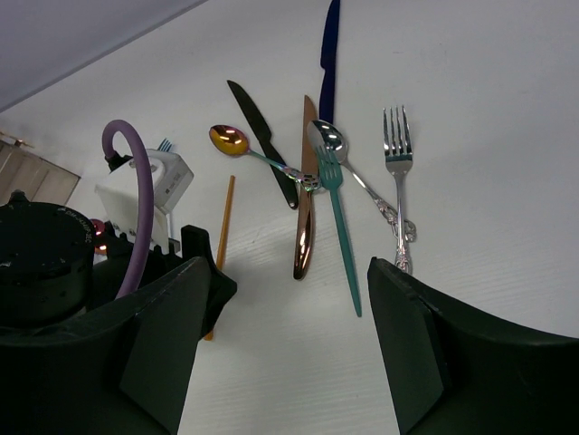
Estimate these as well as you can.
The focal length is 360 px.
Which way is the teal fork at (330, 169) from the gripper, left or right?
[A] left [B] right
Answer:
[B]
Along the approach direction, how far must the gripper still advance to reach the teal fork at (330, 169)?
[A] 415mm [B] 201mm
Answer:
[B]
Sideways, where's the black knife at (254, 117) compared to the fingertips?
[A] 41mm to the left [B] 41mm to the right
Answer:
[A]
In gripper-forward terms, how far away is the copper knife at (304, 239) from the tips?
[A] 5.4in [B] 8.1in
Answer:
[A]
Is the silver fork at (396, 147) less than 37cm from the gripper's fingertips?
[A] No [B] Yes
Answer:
[B]
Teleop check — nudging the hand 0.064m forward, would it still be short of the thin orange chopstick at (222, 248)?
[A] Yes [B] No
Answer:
[A]
